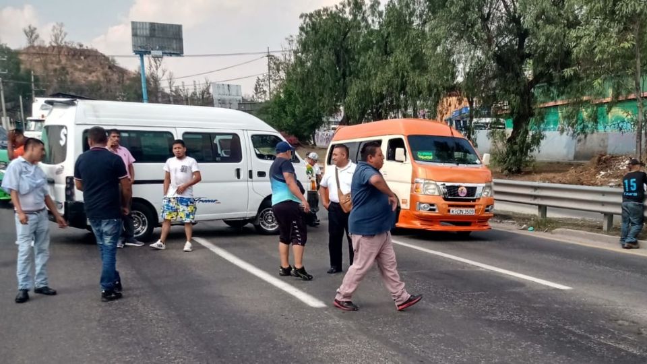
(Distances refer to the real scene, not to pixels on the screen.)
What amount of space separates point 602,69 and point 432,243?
7.83m

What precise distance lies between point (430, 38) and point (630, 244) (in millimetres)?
11639

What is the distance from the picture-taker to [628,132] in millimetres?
23344

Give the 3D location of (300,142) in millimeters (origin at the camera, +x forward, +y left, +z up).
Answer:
(50219, 2248, 3812)

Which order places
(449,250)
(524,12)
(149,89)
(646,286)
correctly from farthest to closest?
(149,89) > (524,12) > (449,250) > (646,286)

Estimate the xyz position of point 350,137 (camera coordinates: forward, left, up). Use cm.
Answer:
(1182, -62, 102)

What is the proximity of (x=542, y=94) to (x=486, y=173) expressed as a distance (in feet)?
34.8

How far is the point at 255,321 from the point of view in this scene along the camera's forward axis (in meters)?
4.81

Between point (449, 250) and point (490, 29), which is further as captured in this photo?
point (490, 29)

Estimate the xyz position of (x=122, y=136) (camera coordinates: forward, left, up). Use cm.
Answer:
(859, 332, 75)

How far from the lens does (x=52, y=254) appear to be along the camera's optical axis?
7715mm

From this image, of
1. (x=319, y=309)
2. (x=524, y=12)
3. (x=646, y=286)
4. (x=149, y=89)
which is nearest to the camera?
(x=319, y=309)

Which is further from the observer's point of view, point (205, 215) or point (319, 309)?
point (205, 215)

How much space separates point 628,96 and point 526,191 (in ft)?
23.1

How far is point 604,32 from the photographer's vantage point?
11.7 meters

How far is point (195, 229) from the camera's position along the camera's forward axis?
10.5 m

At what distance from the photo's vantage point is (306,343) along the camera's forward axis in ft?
14.0

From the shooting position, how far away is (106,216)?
17.8 ft

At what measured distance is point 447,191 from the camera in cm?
938

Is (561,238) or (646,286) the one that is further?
(561,238)

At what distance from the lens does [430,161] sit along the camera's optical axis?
9977mm

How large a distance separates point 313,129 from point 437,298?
4473cm

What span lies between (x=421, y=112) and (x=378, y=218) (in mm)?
19550
